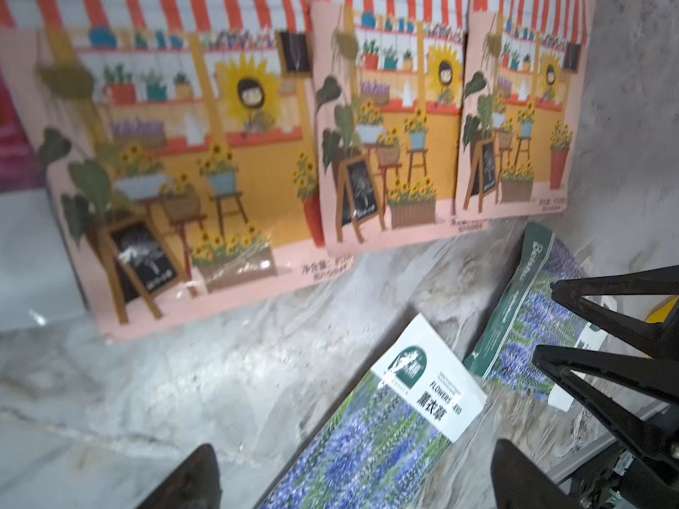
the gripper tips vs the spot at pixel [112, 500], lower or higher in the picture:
higher
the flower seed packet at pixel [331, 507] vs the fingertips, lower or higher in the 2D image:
lower
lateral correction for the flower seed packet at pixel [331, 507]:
left
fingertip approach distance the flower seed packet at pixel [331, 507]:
6.0 cm
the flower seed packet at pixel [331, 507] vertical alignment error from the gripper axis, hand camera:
down 12.9 cm
